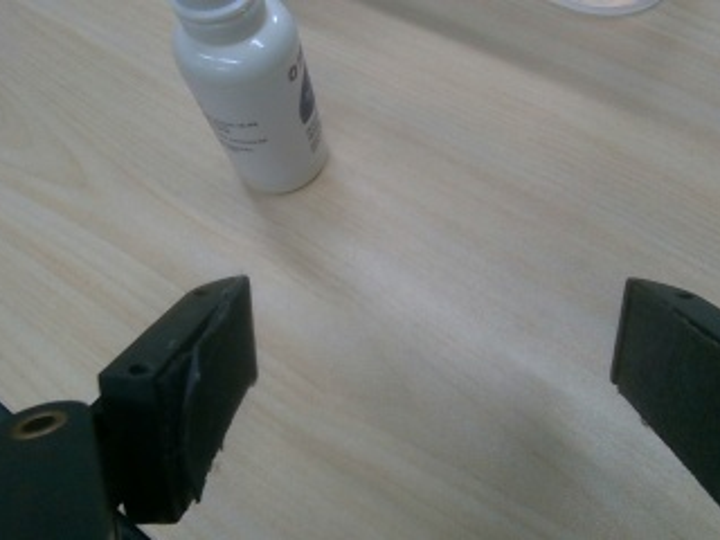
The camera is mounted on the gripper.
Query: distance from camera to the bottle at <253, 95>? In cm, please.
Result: Approximately 12.2cm
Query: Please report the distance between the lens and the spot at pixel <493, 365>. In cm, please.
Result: Approximately 12.8cm
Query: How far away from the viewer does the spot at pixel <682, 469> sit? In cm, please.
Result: Approximately 11.4cm
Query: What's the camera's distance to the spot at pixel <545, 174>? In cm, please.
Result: Approximately 15.1cm
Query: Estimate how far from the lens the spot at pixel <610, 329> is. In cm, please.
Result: Approximately 12.9cm
